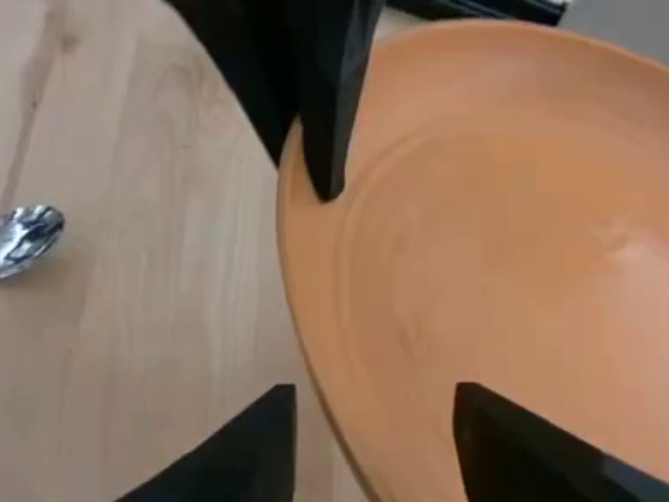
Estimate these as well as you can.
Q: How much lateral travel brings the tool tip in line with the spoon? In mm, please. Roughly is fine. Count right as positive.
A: -164
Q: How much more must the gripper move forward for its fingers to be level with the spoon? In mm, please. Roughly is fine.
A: 171
